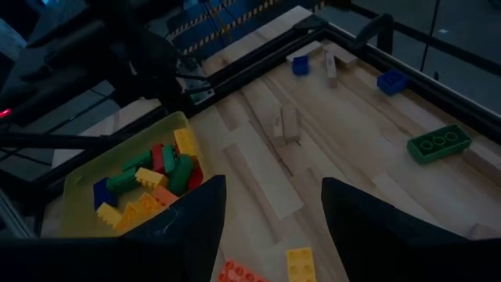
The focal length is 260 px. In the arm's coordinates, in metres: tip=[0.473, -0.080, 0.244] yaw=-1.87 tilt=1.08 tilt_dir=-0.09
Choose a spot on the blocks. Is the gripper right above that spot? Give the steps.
Blocks: at (290, 124)
Going straight down, the gripper lands: below the image
Error right in the image ≈ -0.031 m
Error up in the image ≈ 0.248 m
Image right, in the arm's axes = (cos(yaw), sin(yaw)) = (cos(-1.87), sin(-1.87)) = (-0.295, -0.956)
Image up, in the arm's axes = (-sin(yaw), cos(yaw)) = (0.956, -0.295)
Move = error right × image right + error up × image up = -0.031 × (-0.295, -0.956) + 0.248 × (0.956, -0.295) = (0.246, -0.044) m
New position = tip + move = (0.473, -0.080) + (0.246, -0.044) = (0.719, -0.124) m
Distance to move = √(0.246² + (-0.044)²) = 0.250 m
Lined up (within 0.02 m)? 0.250 ≥ 0.02, so no
